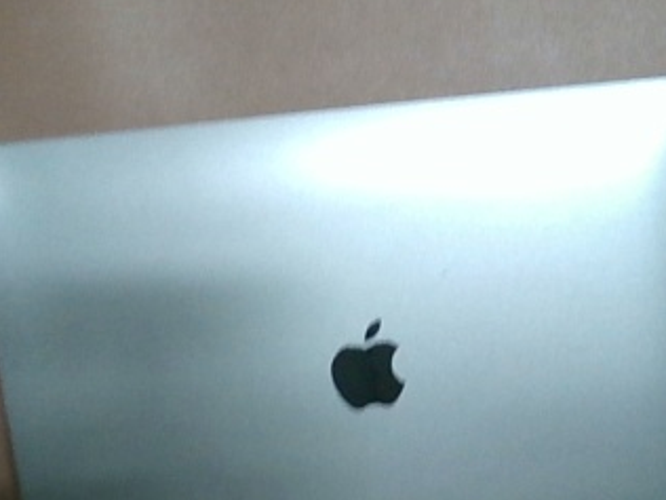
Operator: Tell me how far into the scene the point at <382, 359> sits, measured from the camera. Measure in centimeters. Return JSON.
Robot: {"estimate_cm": 34.8}
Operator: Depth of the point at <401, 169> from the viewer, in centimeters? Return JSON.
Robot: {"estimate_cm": 34.3}
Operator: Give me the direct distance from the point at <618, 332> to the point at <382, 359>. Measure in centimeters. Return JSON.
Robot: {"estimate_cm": 10.4}
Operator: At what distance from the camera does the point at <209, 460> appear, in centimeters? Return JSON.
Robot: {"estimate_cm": 34.4}
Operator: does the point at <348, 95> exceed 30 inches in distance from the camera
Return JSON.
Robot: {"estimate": false}
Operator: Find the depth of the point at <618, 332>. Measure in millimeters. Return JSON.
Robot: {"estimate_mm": 357}
